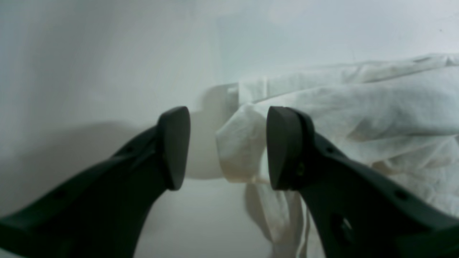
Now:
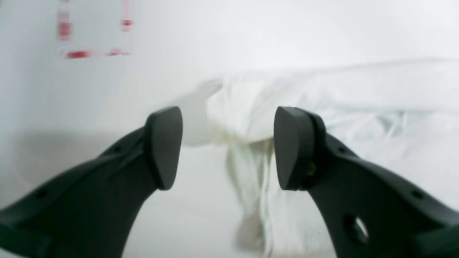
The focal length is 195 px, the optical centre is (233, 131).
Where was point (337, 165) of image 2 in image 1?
on the gripper
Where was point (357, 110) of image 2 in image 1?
[433, 13]
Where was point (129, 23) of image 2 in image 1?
out of view
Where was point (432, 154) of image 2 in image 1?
out of view
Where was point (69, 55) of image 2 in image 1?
out of view
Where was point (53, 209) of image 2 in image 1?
on the gripper
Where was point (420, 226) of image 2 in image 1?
on the gripper
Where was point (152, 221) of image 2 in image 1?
hidden
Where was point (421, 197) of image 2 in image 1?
on the gripper
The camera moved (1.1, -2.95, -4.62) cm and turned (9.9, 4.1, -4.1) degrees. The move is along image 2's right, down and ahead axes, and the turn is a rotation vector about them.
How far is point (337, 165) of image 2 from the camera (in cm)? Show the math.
Match in image 1: it moves with the camera, so can't triangulate
Depth: about 7.1 cm
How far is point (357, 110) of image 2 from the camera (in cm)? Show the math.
Match in image 1: (433, 13)
Lens distortion: too large to triangulate
Depth: about 21.8 cm
